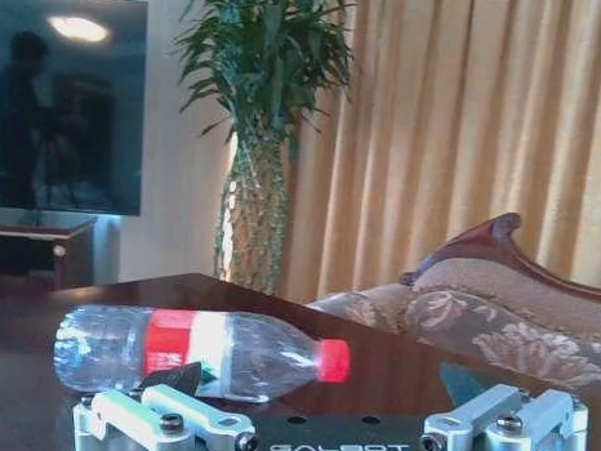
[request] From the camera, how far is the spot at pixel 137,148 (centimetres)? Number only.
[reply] 229.0
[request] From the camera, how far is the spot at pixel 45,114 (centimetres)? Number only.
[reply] 219.4
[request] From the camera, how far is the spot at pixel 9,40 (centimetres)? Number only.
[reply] 213.2
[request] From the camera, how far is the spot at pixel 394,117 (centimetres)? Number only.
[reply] 243.1
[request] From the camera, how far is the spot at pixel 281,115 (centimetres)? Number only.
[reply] 199.2
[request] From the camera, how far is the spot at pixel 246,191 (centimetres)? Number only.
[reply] 209.3
